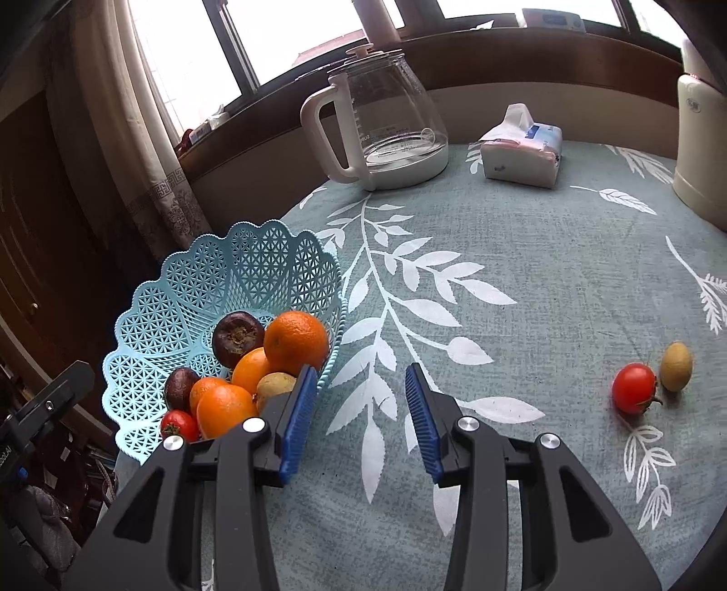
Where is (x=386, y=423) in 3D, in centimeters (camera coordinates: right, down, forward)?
(1.4, 6.8, 14.4)

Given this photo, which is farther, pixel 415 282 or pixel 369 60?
pixel 369 60

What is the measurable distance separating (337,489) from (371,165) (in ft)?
1.195

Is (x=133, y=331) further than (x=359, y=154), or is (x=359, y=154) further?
(x=359, y=154)

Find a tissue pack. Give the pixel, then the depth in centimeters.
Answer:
[523, 153], 24.2 centimeters

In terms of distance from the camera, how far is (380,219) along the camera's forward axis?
0.969ft

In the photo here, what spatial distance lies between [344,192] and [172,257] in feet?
0.842

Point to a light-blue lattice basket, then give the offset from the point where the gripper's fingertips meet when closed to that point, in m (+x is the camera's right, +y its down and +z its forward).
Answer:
[190, 290], offset (-0.169, -0.046, 0.110)

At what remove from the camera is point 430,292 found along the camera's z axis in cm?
20.2

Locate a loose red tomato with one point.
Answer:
(634, 388)

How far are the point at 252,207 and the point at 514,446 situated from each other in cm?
87.9

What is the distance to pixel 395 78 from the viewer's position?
0.890ft

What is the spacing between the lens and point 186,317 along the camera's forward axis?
23.4 cm

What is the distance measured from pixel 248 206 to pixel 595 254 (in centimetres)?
86.6

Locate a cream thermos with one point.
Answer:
(700, 146)

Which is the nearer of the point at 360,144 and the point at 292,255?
the point at 292,255

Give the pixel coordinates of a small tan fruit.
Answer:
[276, 387]

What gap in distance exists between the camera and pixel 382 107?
301mm

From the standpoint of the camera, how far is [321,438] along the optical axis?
14.9cm

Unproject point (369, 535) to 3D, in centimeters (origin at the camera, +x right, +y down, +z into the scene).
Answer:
(0.4, 11.4, 10.0)

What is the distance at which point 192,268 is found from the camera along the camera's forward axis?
0.787 feet

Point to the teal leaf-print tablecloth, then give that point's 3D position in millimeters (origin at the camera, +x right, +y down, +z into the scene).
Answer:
[523,282], at (116, -12, 177)

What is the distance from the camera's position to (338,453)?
0.140 m
